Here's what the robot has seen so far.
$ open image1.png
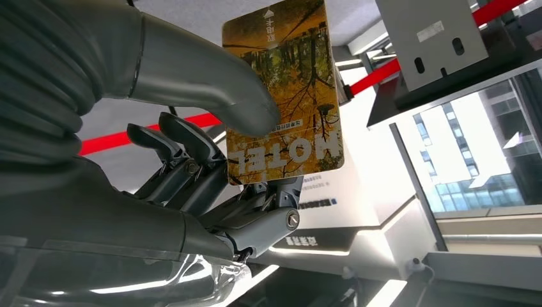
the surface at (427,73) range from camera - 79.2 cm
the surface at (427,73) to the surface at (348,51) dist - 280.3 cm
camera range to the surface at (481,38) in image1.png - 70.4 cm
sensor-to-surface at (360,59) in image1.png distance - 347.2 cm
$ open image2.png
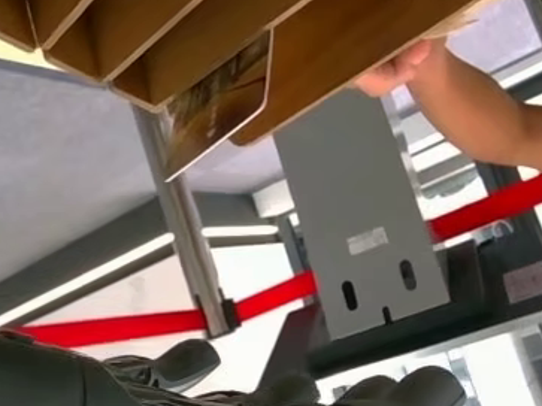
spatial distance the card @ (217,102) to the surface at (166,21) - 3.2 cm
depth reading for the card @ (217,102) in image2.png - 23.2 cm
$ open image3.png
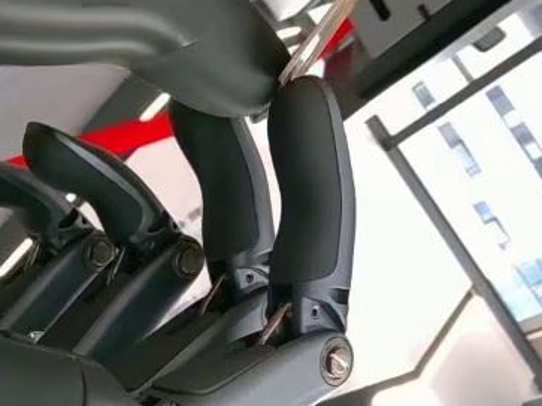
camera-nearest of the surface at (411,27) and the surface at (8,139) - the surface at (411,27)
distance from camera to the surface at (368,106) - 98.7 cm
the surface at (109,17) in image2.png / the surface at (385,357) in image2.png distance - 83.1 cm
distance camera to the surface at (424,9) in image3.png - 93.4 cm
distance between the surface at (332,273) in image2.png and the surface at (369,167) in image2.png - 18.1 cm
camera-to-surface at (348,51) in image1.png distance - 336.8 cm
